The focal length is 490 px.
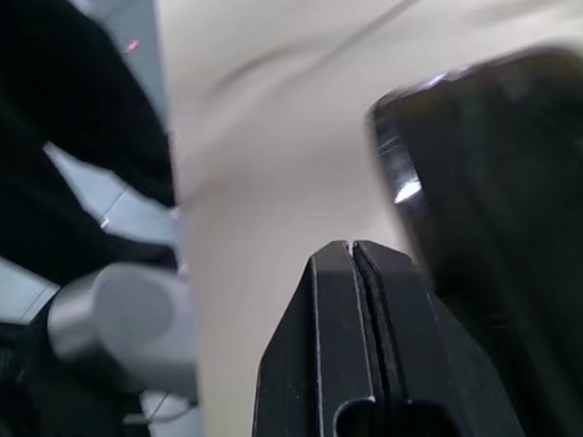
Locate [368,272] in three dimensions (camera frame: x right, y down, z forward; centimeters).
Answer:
(1.2, 0.9, 7.7)

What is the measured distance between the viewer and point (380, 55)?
22.1cm

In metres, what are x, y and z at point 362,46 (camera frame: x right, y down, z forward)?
(0.033, -0.079, 0.228)

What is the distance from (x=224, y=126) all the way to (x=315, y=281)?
166 mm

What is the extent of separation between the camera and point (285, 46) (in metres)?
0.24

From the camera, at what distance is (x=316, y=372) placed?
2.39 inches

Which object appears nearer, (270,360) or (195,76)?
(270,360)

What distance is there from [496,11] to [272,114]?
0.10 m

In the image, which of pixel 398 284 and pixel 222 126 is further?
pixel 222 126

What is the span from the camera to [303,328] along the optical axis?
68mm

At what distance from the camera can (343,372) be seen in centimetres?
6.0

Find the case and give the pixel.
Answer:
(526,180)

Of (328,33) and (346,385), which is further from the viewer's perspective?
(328,33)

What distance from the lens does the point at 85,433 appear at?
291mm

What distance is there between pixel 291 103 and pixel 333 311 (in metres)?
0.17

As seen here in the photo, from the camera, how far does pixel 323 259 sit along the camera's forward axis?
81 millimetres

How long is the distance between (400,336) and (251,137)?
16.6 centimetres

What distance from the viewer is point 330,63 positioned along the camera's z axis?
0.23 m
